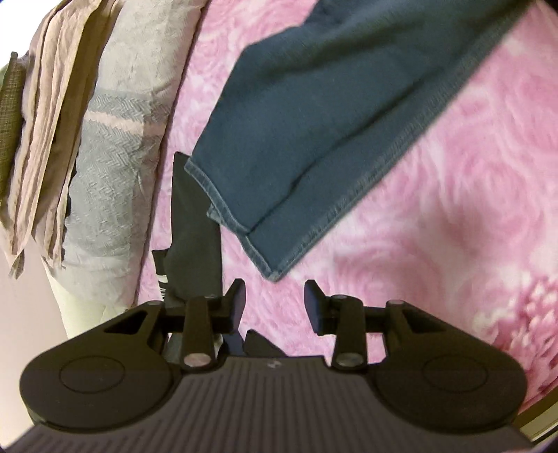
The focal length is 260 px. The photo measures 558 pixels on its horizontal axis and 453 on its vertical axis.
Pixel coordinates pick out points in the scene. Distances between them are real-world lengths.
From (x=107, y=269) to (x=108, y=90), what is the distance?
0.402 metres

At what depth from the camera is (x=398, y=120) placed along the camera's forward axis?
201 millimetres

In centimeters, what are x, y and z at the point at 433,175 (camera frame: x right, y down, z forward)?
(14.2, -4.2, 19.7)

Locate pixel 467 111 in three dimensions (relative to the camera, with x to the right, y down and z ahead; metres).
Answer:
(0.167, -0.095, 0.162)

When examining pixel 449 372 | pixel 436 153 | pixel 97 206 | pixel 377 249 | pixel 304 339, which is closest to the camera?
pixel 449 372

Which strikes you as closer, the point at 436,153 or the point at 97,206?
the point at 436,153

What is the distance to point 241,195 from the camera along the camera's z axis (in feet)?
1.096

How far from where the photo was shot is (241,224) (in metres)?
0.345

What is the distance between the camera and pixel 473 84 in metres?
0.151

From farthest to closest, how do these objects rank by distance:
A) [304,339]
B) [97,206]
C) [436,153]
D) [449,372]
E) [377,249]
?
[97,206] → [304,339] → [377,249] → [436,153] → [449,372]

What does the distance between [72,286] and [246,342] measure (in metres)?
0.528

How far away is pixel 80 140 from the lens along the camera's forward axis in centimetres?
44.5

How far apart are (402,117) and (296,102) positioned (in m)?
0.113

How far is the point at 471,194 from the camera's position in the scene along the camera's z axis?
178 millimetres

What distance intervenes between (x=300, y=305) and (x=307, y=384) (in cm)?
28.2

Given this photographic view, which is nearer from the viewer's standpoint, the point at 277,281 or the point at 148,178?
the point at 277,281

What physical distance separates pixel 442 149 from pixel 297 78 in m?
0.164

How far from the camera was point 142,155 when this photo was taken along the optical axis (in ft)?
1.330

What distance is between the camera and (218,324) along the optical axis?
91mm

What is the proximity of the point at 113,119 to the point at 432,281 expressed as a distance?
1.704 ft

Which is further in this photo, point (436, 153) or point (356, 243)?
point (356, 243)

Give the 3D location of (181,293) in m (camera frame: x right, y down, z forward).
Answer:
(-0.179, 0.139, 0.475)

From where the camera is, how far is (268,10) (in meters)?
0.257
